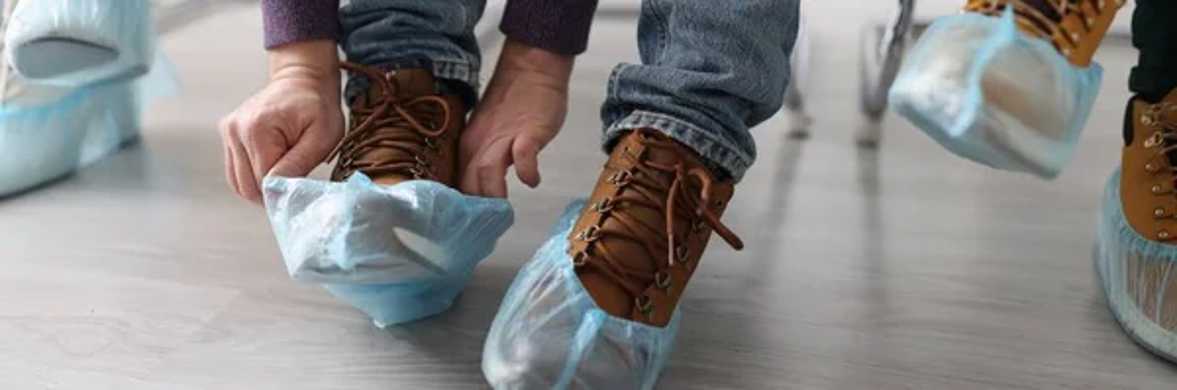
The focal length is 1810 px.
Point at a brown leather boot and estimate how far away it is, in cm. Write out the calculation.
Pixel: (648, 228)
Endpoints: (616, 316), (677, 144)
Span in the image = sqrt((677 - 616)^2 + (316 - 144)^2) = 182 px
Actual span ≈ 14.5 cm
Distance from the camera = focal length * actual span / span in the image = 1810 * 14.5 / 182 = 144.2 cm
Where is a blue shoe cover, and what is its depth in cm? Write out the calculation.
Pixel: (383, 242)
Endpoints: (271, 226), (489, 253)
Span in the image = sqrt((489 - 271)^2 + (253 - 226)^2) = 220 px
Actual span ≈ 17.1 cm
Distance from the camera = focal length * actual span / span in the image = 1810 * 17.1 / 220 = 140.7 cm
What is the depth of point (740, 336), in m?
1.536
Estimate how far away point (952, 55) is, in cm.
131.1
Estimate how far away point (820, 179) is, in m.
1.888
